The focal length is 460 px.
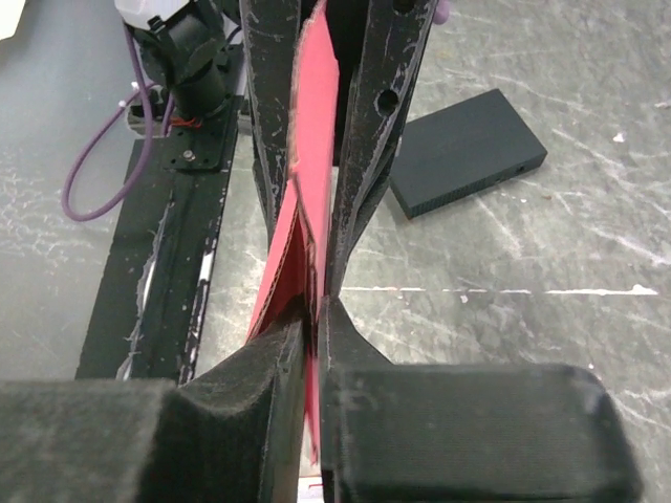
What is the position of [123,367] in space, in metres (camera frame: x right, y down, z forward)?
(-0.205, 0.111, 0.436)

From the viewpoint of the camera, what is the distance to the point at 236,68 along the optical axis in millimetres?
589

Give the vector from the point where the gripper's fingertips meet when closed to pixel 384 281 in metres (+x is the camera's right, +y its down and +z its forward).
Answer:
(0.054, 0.012, 0.303)

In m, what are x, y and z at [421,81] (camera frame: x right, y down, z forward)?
(0.106, -0.210, 0.557)

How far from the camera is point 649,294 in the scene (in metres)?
0.42

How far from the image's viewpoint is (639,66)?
21.07 inches

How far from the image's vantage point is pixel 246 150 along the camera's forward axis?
0.54 m

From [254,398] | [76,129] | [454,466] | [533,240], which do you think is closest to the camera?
[454,466]

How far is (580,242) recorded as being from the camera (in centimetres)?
45.0

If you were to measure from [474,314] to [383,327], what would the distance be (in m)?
0.09

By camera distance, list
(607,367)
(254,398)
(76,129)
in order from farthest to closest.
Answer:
1. (76,129)
2. (607,367)
3. (254,398)

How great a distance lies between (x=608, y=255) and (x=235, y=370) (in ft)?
1.50

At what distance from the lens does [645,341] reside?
40.5cm

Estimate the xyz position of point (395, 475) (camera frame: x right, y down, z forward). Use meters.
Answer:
(0.004, 0.016, 0.032)

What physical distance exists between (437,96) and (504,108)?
8.4cm

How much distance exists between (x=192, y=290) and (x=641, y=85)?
1.826 ft

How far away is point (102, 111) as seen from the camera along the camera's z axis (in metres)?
0.59

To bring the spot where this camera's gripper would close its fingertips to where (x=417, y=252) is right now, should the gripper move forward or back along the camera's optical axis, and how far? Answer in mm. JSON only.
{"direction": "forward", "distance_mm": 313}

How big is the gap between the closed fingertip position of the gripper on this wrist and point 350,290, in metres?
0.30

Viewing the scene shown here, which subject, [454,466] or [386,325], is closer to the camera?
[454,466]

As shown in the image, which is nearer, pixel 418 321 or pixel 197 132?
pixel 418 321

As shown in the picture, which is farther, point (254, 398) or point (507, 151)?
point (507, 151)

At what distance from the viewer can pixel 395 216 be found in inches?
18.97

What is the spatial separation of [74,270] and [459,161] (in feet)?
1.40

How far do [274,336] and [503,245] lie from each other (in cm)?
39.6

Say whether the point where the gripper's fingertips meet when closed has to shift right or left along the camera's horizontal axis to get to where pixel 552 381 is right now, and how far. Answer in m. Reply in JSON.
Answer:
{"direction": "right", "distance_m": 0.022}

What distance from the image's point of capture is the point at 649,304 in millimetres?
418
